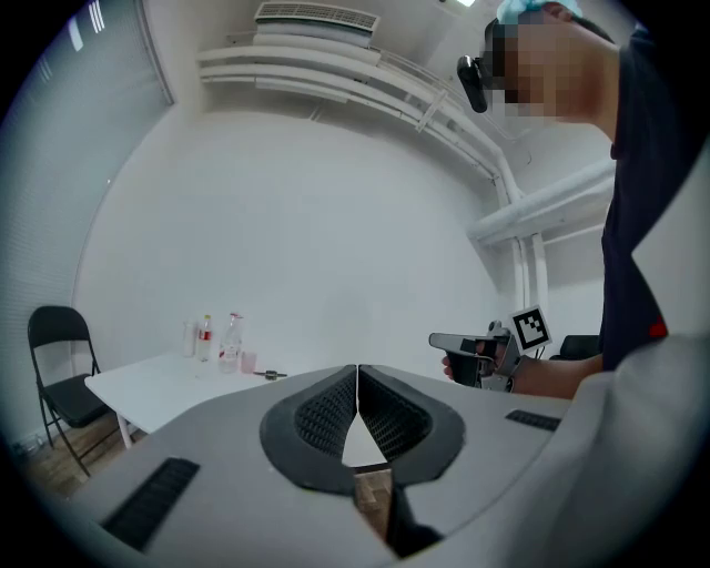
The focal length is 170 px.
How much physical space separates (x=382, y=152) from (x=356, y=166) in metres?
0.373

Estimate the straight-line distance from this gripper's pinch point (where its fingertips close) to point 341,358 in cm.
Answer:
90.9

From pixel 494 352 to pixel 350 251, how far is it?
36.60 inches

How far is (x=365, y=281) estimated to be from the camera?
3.430 ft

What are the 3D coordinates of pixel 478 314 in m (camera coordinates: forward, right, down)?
(1.359, 1.158, 0.295)

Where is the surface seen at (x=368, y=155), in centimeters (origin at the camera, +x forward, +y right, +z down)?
(123.3, 11.3, -109.8)

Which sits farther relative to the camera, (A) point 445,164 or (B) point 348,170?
(A) point 445,164

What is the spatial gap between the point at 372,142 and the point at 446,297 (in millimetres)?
1539

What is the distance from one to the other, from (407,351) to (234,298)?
1114 mm

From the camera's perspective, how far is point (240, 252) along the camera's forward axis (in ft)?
2.743

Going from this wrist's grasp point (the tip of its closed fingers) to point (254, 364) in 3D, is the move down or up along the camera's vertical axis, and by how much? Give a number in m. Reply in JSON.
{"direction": "down", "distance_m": 0.382}

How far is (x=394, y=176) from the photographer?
1273 millimetres

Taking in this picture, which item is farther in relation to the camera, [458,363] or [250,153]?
[250,153]

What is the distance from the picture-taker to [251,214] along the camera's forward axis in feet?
2.903

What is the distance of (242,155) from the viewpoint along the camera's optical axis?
2.989 ft

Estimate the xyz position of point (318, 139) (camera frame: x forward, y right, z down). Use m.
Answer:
(1.117, -0.305, -1.197)

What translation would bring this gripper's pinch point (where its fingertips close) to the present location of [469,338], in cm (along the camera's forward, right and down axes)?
(10.9, 16.6, 3.1)

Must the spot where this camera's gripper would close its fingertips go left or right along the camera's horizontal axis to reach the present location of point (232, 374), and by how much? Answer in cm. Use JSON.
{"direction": "left", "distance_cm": 62.7}

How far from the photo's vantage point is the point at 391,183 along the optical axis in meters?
1.248

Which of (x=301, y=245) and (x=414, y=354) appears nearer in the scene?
(x=301, y=245)

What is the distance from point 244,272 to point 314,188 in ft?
2.334

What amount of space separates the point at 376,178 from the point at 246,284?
1.211m

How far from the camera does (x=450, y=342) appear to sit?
238 millimetres

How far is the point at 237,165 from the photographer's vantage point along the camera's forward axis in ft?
2.928

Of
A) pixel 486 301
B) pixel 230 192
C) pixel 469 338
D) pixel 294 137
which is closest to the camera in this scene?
pixel 469 338

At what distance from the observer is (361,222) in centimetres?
110.1

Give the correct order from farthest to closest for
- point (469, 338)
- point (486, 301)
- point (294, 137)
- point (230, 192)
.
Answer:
point (486, 301)
point (294, 137)
point (230, 192)
point (469, 338)
